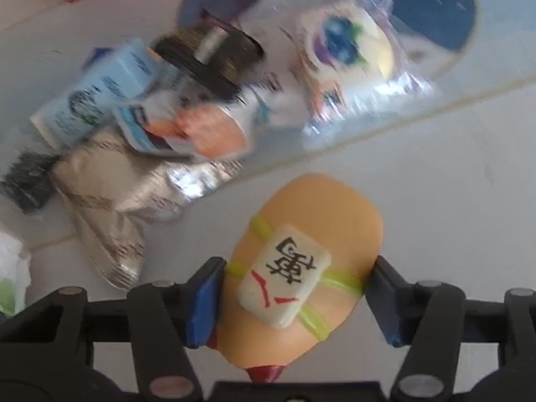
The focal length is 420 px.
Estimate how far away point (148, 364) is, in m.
0.061
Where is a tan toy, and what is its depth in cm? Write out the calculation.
Position in the image: (308, 227)
Opposite edges: (236, 246), (351, 311)
Span in the image = √((351 - 236)² + (311 - 246)²) = 132 px
Physical span ≈ 4.0 cm
Distance = focal length × physical span / span in the image = 420 × 4.0 / 132 = 12.7 cm
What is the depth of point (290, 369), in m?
0.182
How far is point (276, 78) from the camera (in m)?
0.265
